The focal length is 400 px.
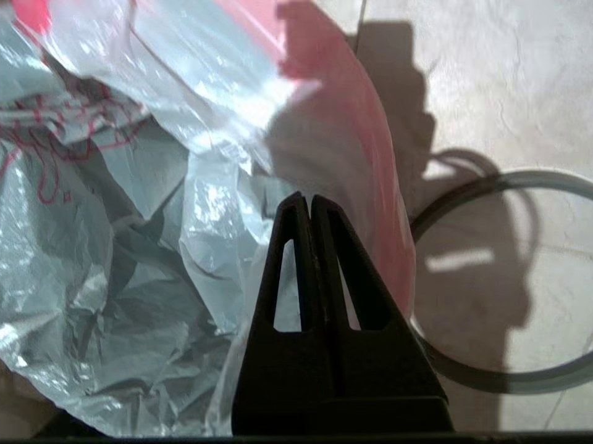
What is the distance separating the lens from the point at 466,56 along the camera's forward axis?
0.38 m

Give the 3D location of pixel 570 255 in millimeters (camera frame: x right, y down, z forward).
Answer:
(280, 35, 420)

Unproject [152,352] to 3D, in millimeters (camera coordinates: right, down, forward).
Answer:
(-86, 77, 232)

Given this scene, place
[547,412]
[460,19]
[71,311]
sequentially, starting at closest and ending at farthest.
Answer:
1. [71,311]
2. [460,19]
3. [547,412]

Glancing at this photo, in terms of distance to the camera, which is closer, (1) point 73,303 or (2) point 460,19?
(1) point 73,303

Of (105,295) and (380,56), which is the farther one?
(380,56)

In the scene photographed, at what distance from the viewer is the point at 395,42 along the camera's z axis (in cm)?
37.4

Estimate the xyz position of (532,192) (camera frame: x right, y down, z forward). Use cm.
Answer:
(23.5, -3.0, 40.8)

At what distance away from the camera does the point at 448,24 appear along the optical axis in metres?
0.37

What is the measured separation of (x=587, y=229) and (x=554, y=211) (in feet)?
0.12

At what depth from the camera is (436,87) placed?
1.286ft

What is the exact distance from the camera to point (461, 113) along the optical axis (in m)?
0.40

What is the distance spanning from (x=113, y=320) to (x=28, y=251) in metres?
0.06

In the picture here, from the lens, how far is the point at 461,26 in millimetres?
366

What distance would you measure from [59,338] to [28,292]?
0.03 m

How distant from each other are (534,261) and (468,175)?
118 millimetres

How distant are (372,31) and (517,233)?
9.87 inches

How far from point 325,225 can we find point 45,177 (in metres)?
0.18

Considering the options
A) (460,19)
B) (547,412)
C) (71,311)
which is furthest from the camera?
(547,412)

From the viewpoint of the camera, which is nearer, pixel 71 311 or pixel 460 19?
pixel 71 311

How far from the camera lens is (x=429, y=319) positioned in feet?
1.55

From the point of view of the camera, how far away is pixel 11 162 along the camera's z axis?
0.20 m

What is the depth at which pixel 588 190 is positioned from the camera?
0.40m
